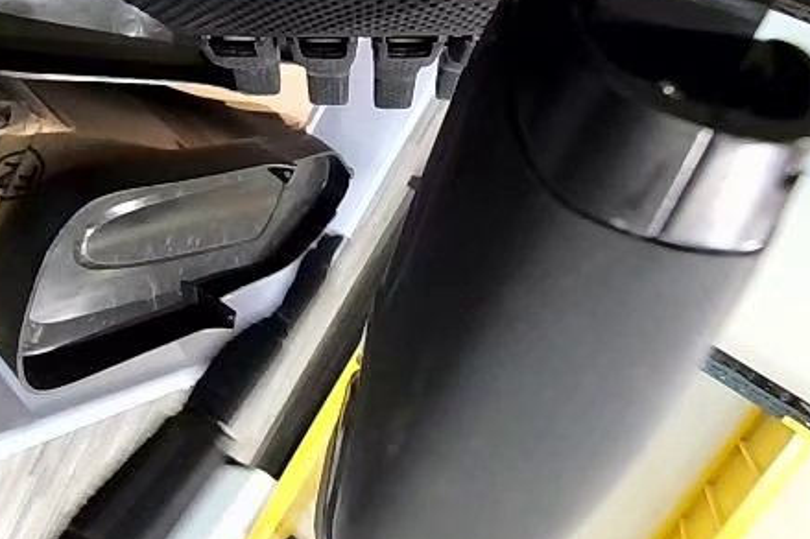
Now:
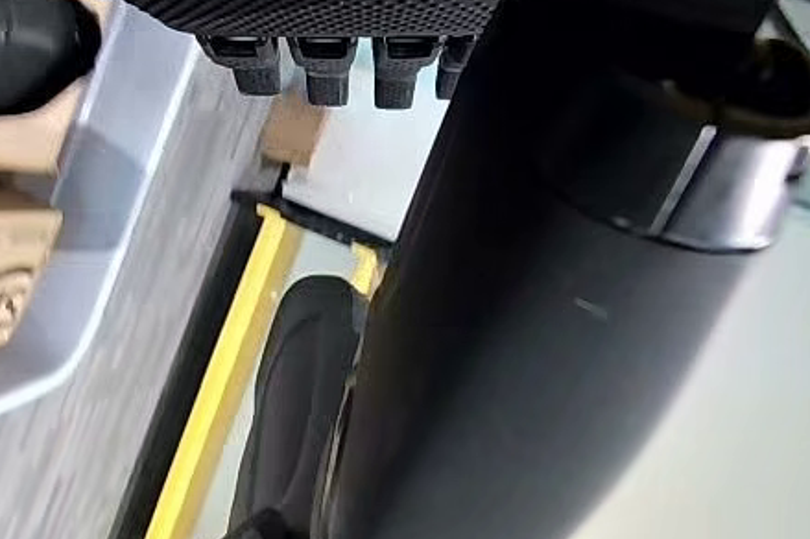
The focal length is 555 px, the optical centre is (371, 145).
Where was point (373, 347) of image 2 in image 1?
on the gripper
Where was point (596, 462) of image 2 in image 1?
on the gripper
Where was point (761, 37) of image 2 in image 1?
on the gripper
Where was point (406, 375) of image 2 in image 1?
on the gripper
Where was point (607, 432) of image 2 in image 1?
on the gripper
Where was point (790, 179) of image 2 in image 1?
on the gripper
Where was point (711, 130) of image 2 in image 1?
on the gripper
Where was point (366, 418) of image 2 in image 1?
on the gripper
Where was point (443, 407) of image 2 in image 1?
on the gripper
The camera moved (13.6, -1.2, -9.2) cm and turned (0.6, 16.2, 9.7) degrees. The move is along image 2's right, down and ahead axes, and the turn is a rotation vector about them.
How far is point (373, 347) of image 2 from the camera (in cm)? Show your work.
Same point in image 1: it moves with the camera, so can't triangulate
Estimated depth ≈ 7.5 cm
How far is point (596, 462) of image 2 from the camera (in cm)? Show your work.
Same point in image 1: it moves with the camera, so can't triangulate
Estimated depth ≈ 6.4 cm
